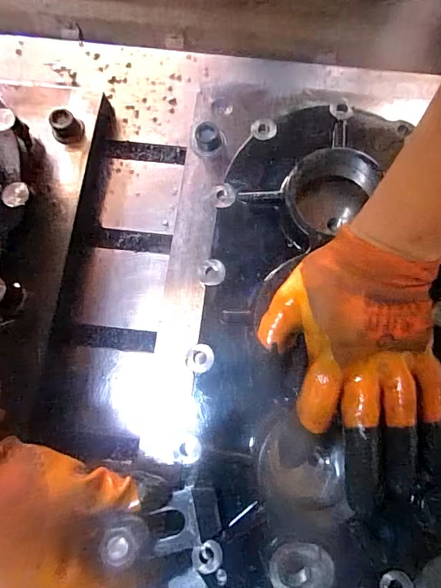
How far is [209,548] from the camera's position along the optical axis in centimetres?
31.0

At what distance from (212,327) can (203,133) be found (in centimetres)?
20.1

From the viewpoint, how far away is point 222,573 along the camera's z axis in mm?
307

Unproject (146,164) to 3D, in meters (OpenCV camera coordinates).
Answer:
(-0.075, -0.134, 0.464)

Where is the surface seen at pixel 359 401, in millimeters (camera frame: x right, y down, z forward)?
(91, 71, 270)

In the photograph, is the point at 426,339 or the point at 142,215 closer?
the point at 426,339

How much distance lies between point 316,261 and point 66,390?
0.857 feet

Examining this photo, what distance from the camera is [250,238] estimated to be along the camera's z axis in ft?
1.192

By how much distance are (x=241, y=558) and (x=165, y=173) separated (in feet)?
1.174

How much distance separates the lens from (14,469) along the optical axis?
10.19 inches

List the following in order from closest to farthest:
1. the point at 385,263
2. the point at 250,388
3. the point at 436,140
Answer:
the point at 436,140 → the point at 385,263 → the point at 250,388

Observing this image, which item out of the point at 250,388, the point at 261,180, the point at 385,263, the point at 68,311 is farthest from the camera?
the point at 68,311

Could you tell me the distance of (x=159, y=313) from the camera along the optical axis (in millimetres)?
436

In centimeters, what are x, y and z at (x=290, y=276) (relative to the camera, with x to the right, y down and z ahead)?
(5.1, -1.2, 30.5)

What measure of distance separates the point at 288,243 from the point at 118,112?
255 millimetres

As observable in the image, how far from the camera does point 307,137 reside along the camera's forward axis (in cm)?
37.9

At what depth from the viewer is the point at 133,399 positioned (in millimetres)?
470

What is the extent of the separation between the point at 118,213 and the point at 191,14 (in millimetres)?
415

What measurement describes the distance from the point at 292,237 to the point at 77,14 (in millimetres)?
615

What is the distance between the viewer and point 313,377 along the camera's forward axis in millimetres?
275

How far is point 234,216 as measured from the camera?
1.212 feet
